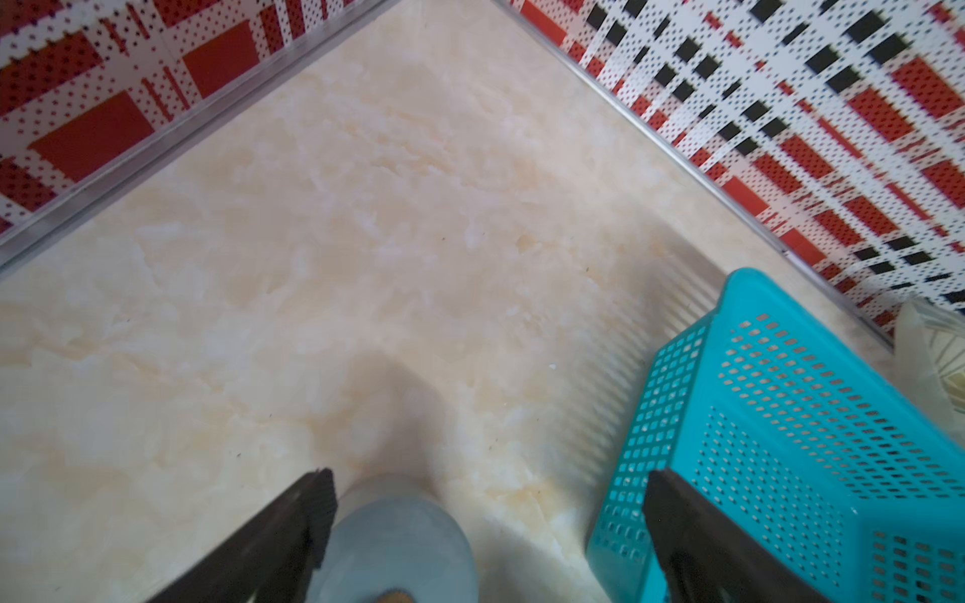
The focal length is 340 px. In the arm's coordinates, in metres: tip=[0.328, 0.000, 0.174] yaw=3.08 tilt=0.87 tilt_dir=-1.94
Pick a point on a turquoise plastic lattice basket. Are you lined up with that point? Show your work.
Turquoise plastic lattice basket: at (775, 421)
Spot straight below the gripper: (408, 454)
Gap right in the picture ≈ 0.350 m
Gap up in the picture ≈ 0.020 m
Picture right, in the arm's axes = (cos(yaw), sin(yaw)) = (cos(3.08), sin(3.08)) = (-0.998, 0.062)
Picture up, in the arm's axes = (-sin(yaw), cos(yaw)) = (-0.062, -0.998)
Move = gap right × picture right + gap up × picture up = 0.350 × (-0.998, 0.062) + 0.020 × (-0.062, -0.998) = (-0.351, 0.002) m
New position = tip + move = (0.328, 0.000) + (-0.351, 0.002) = (-0.023, 0.002) m
Distance to move = √((-0.351)² + 0.002²) = 0.351 m
Lined up (within 0.02 m)? 0.351 ≥ 0.02, so no
